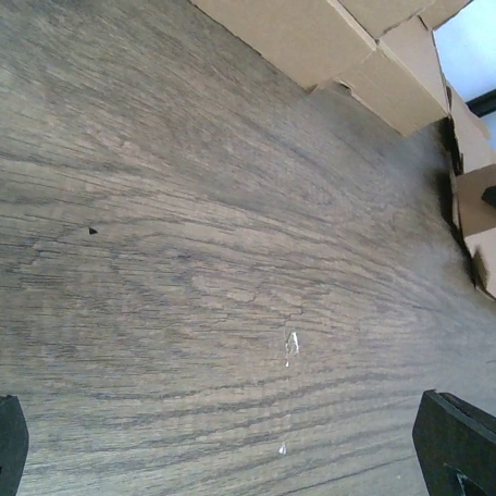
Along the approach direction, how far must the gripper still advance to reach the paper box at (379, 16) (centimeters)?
26.2 cm
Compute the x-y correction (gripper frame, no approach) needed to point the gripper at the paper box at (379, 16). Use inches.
Right by 4.3 in, up by 4.1 in
